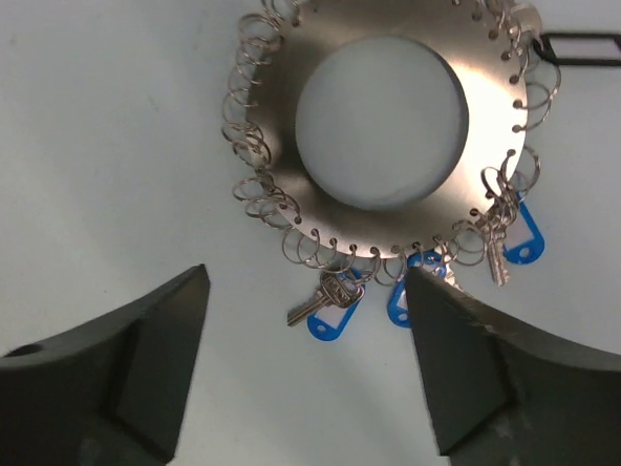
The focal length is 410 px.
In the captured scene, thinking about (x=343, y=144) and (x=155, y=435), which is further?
(x=343, y=144)

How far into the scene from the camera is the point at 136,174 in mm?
251

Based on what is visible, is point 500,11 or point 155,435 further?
point 500,11

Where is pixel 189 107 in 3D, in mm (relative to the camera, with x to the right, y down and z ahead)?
(-70, -73, 237)

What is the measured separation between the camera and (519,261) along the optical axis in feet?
0.73

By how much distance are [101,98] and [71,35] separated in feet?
0.13

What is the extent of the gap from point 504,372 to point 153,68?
0.774ft

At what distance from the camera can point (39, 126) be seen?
253 millimetres

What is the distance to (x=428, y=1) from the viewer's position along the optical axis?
199mm

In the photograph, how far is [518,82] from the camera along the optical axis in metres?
0.20

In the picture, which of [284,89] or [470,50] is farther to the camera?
[284,89]

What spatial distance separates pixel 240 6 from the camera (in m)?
0.22

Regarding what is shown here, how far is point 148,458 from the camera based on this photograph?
0.10 meters

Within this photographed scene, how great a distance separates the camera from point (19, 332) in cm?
29.4

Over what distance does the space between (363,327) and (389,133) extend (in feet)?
0.39

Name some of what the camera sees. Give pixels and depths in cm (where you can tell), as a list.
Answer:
- loose black-tagged key (589, 49): 19.9 cm
- keyring (379, 231)

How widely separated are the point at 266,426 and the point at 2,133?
25.9cm

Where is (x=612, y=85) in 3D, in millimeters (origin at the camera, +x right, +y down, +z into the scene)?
(152, -74, 204)
